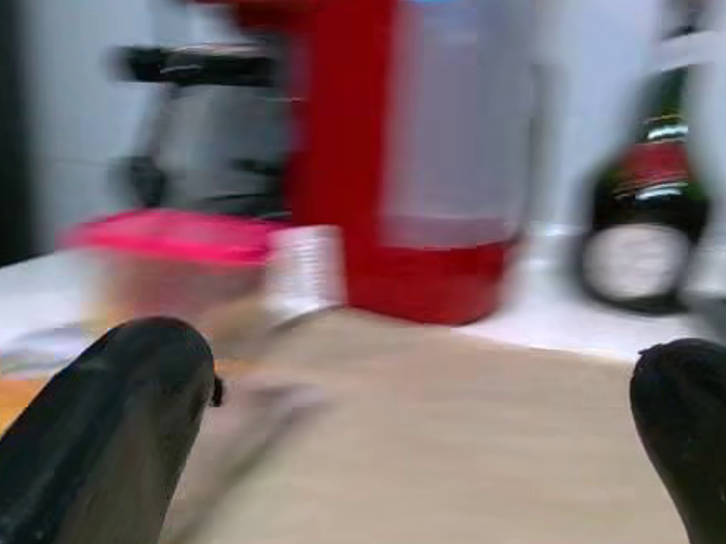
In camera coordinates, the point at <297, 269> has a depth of 41 cm.
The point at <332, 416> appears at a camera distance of 28 cm.
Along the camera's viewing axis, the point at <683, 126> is 47 cm out.
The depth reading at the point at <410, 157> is 40 cm.
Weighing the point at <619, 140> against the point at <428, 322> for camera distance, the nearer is the point at <428, 322>.
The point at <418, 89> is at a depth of 39 cm.
